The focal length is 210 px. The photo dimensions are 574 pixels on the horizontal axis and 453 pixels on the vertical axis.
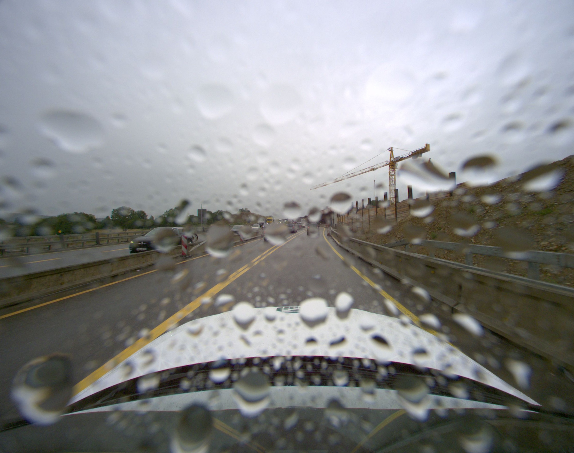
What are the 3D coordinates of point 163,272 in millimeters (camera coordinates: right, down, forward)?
(-5974, 2185, 10104)

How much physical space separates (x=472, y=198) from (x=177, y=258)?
16322 mm

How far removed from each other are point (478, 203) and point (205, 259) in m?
14.7

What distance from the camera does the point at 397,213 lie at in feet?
93.6

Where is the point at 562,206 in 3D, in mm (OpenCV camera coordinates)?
(9200, -639, 7268)

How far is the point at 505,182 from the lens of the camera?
1144 cm

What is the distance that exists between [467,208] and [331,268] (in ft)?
31.3

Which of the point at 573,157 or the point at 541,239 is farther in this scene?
the point at 573,157

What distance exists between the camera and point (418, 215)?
1525 centimetres

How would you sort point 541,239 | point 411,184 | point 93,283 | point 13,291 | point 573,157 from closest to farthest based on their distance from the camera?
point 13,291 → point 93,283 → point 541,239 → point 573,157 → point 411,184

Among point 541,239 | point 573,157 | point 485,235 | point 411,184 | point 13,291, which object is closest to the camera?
point 13,291

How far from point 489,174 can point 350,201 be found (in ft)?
34.4

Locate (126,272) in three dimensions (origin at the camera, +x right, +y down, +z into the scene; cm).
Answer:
(-562, 160, 734)

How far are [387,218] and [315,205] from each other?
11.3 m

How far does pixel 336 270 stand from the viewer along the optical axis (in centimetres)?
715

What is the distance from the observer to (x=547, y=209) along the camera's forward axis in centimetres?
768

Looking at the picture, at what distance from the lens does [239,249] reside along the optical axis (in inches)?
787

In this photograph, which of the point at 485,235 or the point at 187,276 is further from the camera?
the point at 187,276

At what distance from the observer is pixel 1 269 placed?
28.2ft

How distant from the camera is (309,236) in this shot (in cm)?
2691

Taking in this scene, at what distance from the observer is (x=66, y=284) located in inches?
212

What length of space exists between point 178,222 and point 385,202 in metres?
29.1

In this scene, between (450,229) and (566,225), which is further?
(450,229)
